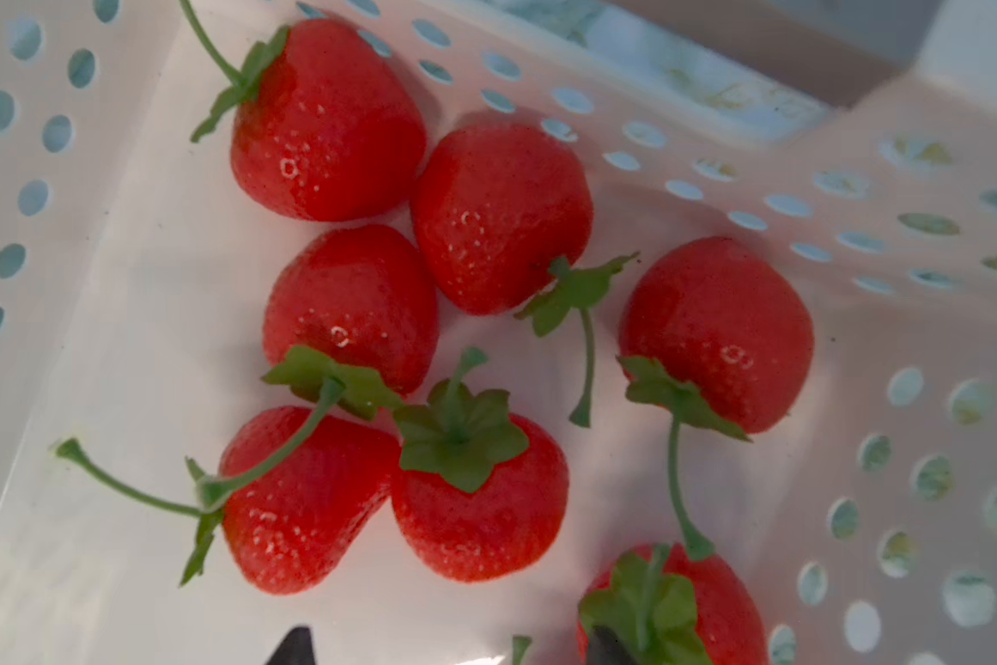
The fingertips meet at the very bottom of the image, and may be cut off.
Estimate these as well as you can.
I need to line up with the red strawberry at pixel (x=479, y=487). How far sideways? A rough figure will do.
9 mm right
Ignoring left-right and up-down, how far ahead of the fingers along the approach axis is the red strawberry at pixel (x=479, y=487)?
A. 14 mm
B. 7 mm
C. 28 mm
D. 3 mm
C
